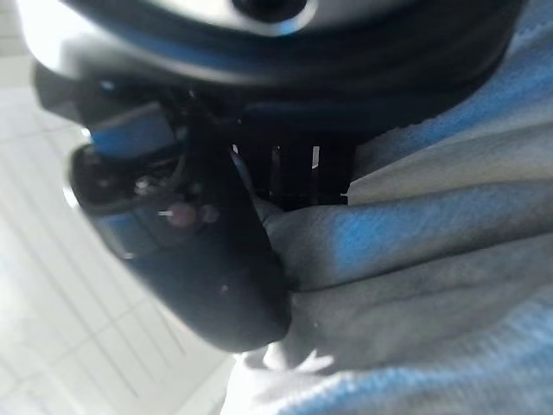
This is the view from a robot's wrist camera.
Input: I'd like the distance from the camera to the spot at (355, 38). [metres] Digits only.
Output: 0.048
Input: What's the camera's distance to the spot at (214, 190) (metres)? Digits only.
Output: 0.060
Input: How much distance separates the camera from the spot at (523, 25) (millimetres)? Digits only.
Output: 67
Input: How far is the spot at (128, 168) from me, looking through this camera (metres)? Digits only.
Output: 0.058
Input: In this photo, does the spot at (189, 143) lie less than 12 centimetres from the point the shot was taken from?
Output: Yes.
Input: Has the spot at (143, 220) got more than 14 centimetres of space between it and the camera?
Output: No.
